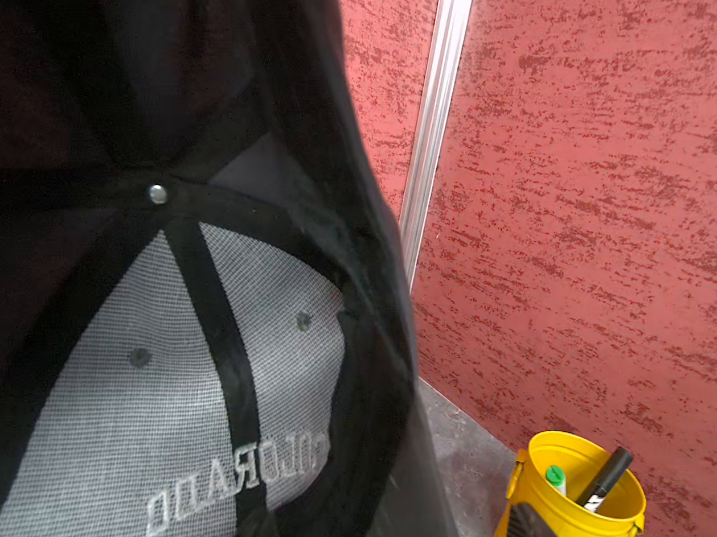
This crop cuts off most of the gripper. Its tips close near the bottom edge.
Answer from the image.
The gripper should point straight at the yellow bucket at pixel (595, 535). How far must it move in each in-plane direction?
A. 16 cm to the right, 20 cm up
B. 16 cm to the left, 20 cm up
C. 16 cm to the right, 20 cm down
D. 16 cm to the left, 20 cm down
C
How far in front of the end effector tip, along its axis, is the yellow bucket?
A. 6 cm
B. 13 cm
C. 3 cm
B
